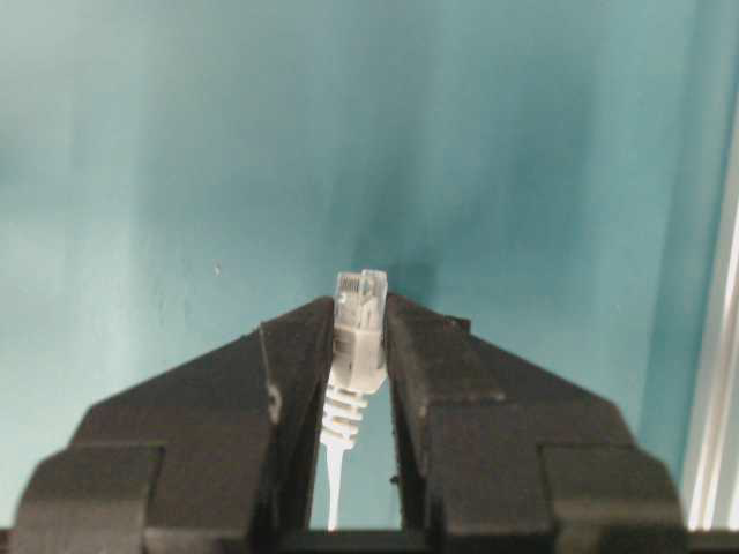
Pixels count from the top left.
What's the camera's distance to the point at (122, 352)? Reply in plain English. Maybe 0.186 m.
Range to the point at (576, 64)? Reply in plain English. 0.171 m.
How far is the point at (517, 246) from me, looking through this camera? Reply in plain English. About 0.177 m from the camera.
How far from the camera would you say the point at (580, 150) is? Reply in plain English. It's about 0.173 m away.
